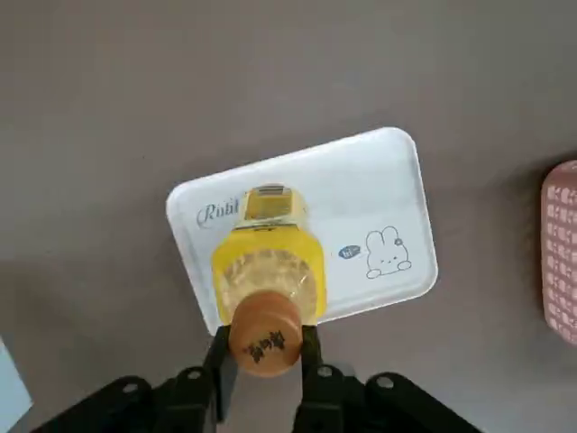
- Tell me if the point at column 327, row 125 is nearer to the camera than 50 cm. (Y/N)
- Y
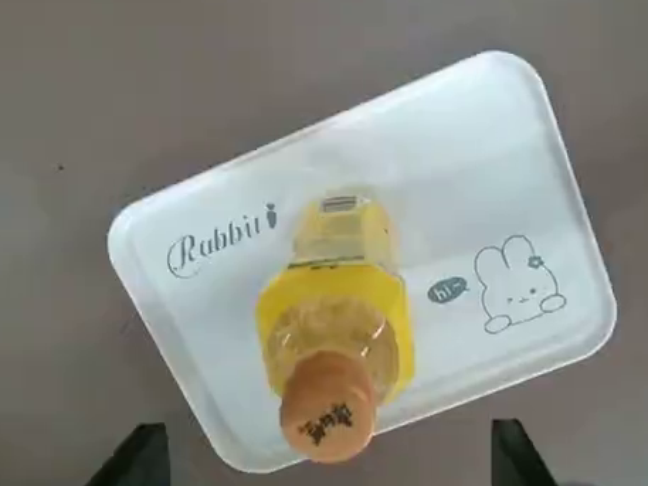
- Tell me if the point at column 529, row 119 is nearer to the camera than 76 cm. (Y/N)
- Y
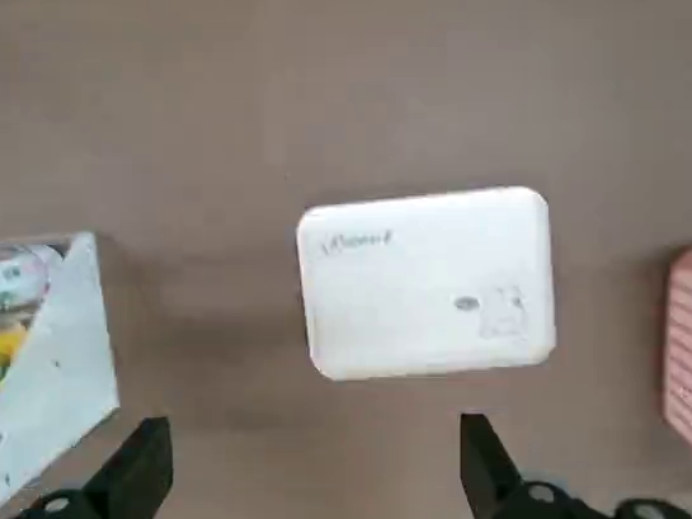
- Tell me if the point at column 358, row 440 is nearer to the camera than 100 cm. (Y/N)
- Y
